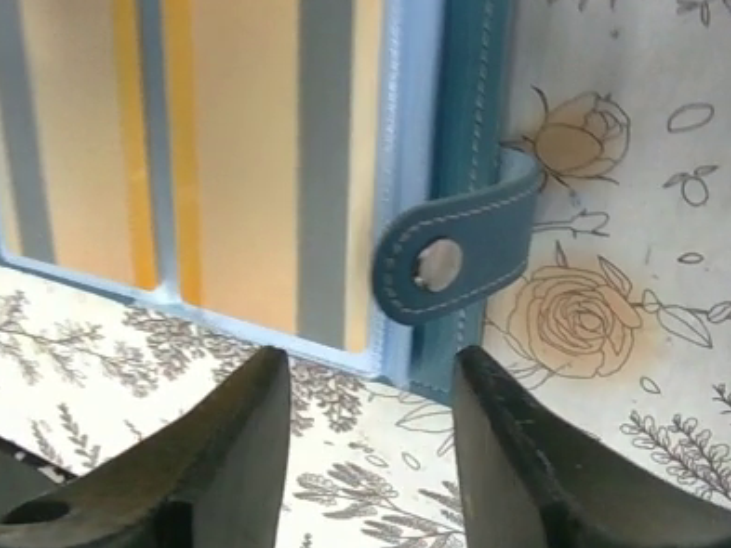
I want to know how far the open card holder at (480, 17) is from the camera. Around 150 millimeters.
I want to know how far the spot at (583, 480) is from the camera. Around 84 millimeters.
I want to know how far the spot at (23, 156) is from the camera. Around 214 millimeters.
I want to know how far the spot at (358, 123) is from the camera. Around 161 millimeters.
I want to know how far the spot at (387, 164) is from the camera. Around 161 millimeters.
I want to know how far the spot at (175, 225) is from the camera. Around 199 millimeters.
